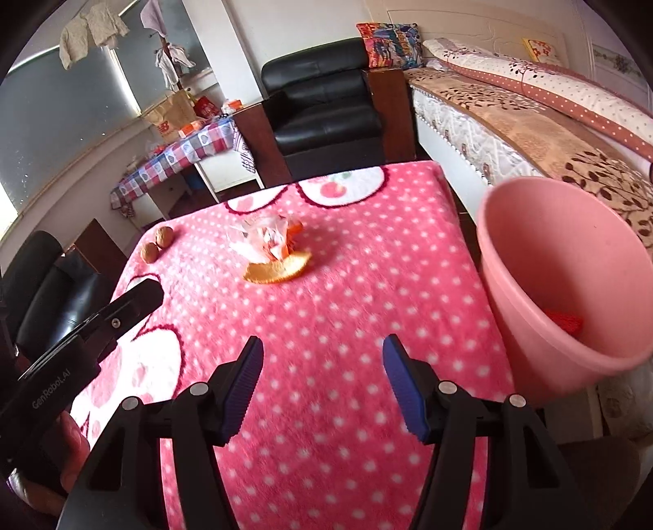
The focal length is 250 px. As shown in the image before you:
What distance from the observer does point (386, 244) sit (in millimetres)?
229

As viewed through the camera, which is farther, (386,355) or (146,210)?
(146,210)

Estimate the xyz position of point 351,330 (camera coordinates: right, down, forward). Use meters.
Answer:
(0.020, 0.041, 0.184)

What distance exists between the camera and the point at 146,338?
238mm

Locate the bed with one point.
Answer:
[531, 110]

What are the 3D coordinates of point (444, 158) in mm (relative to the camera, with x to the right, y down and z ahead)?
(483, -475, 851)

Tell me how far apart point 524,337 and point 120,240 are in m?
2.247

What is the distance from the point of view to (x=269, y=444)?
0.139 metres

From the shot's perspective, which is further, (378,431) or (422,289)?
(422,289)

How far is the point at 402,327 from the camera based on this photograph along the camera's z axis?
0.565 ft

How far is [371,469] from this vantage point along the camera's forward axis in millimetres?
114

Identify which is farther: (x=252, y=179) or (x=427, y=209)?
(x=252, y=179)

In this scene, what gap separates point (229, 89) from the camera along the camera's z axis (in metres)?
1.390

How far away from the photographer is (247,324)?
0.216m

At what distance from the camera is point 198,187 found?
1905 millimetres

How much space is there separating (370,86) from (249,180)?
0.918m

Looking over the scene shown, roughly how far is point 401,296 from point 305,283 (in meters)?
0.087
